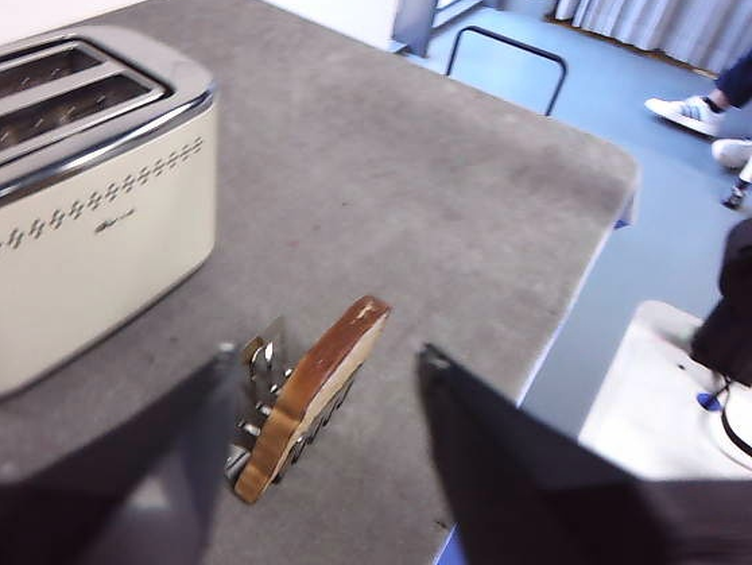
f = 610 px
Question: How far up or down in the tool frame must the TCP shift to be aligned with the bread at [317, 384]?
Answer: 11.0 cm down

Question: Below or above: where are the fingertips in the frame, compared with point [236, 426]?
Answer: Above

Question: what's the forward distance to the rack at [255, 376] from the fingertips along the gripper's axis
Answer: 29.8 cm

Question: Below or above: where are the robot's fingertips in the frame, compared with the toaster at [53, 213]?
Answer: Below

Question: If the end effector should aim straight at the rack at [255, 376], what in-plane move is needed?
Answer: 5.9 cm to the left, 19.6 cm down

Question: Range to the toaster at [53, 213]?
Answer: 37.1 cm

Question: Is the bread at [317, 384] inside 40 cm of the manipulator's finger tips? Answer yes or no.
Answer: Yes

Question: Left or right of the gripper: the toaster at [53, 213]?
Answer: Left

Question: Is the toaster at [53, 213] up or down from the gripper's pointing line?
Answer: Down

